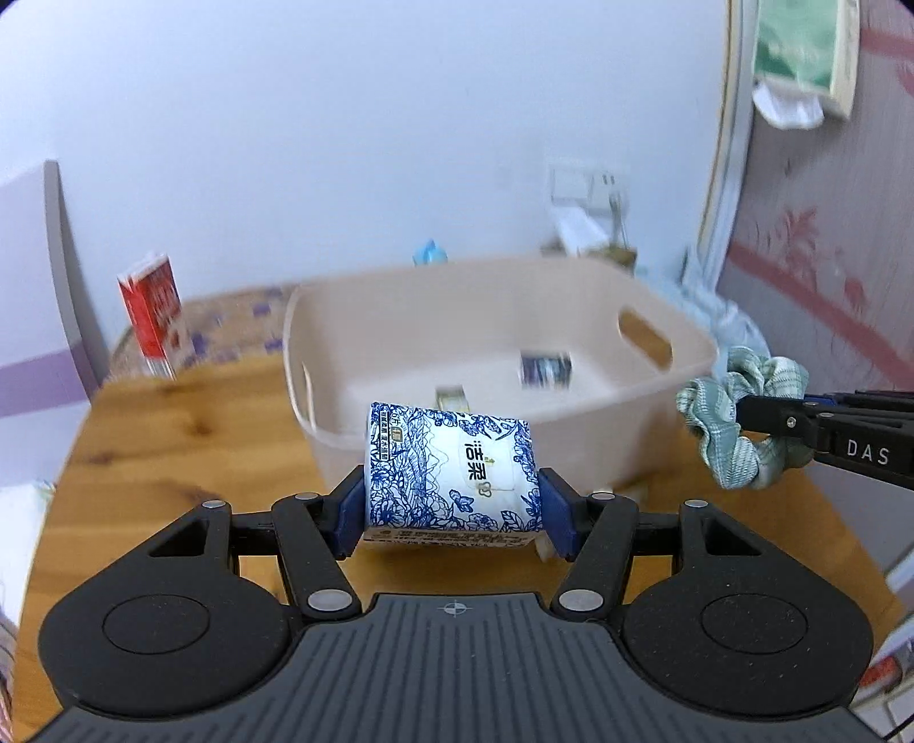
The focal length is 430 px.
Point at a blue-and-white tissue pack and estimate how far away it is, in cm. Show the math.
Pixel: (445, 478)
Edge pixels: (365, 471), (536, 479)
Size in pixels = √((536 - 365)² + (479 - 471)²) = 171 px
Physical size ≈ 5.4 cm
Distance = focal length × physical size / size in pixels = 430 × 5.4 / 171 = 13.6 cm
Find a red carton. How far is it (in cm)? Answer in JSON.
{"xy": [147, 287], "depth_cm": 34.7}
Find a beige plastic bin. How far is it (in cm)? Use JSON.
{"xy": [388, 336], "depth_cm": 38.2}
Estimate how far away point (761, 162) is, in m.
0.582
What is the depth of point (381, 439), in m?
0.130
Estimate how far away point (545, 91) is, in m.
0.536
